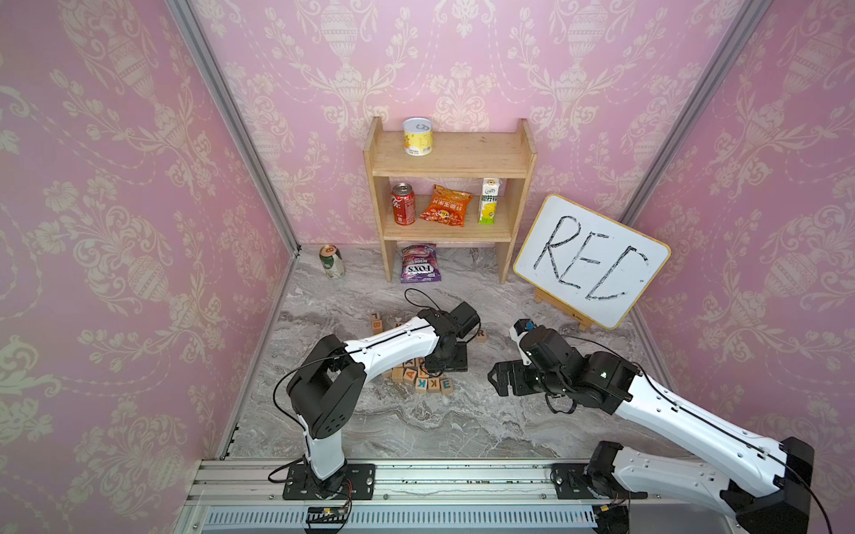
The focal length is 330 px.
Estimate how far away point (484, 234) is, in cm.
97.2
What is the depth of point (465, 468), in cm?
78.8
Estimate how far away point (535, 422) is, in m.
0.838
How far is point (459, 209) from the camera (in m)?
0.986
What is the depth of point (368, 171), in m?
0.794
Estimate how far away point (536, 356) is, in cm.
56.4
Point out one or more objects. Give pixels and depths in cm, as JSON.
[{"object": "wooden shelf unit", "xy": [510, 156], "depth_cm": 84.2}, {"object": "purple snack bag", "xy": [420, 263], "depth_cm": 112.8}, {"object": "wooden board easel", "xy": [584, 322], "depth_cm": 97.2}, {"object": "yellow cup can", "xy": [417, 131], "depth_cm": 80.9}, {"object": "red soda can", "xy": [403, 196], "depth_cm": 91.2}, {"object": "green white can", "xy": [331, 260], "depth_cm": 105.7}]
